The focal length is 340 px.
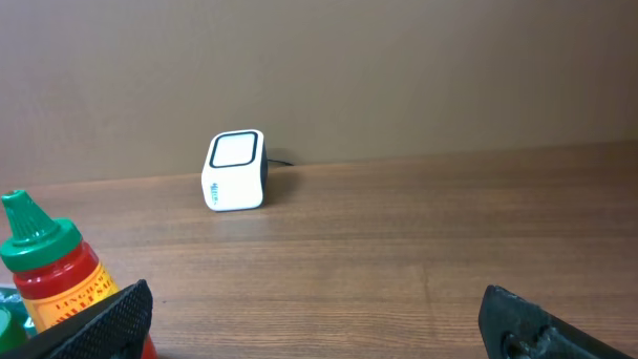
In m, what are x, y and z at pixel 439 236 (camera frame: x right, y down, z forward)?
(0.144, 0.068, 0.408)

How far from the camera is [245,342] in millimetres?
304

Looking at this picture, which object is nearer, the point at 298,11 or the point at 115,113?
the point at 298,11

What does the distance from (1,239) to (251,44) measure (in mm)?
497

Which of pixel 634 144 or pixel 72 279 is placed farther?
pixel 634 144

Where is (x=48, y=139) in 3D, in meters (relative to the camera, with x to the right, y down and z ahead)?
(-0.535, -0.080, 0.662)

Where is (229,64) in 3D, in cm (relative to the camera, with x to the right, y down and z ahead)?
(-15.1, -19.4, 57.1)

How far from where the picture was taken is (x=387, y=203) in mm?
487

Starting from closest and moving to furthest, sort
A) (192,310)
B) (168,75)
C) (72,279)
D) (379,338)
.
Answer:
1. (72,279)
2. (379,338)
3. (192,310)
4. (168,75)

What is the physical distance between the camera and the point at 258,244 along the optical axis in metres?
0.436

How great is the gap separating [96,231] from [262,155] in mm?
276

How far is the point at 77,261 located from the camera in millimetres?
215

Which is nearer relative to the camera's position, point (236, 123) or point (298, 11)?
point (298, 11)

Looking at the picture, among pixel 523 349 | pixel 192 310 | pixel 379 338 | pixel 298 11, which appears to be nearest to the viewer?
pixel 523 349

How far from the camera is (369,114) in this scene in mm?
590

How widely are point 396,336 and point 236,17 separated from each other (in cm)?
50.3

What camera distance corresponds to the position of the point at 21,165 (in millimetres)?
695

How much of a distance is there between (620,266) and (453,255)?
0.504 feet

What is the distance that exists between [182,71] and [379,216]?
415 mm

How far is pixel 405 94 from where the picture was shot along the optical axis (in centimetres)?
57.0

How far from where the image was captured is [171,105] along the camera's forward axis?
2.003 ft

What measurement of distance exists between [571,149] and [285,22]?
1.702ft

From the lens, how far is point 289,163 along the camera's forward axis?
64.5cm
